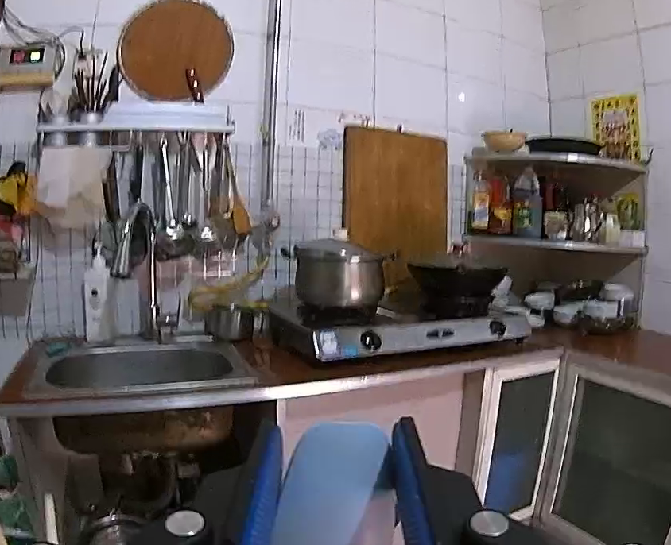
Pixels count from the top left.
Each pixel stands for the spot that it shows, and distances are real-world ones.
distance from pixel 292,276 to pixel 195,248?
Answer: around 0.34 m
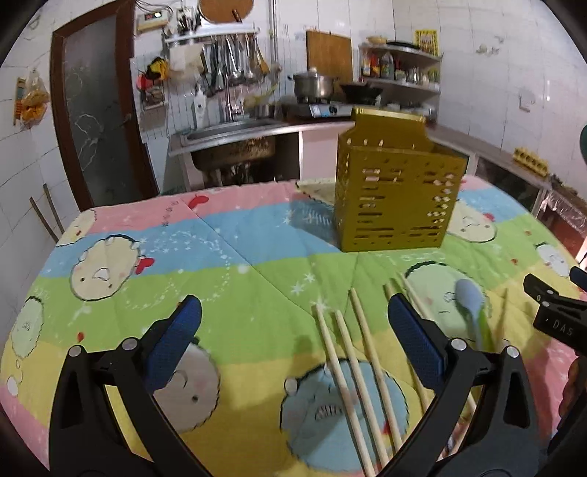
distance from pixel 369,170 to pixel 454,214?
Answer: around 0.23 m
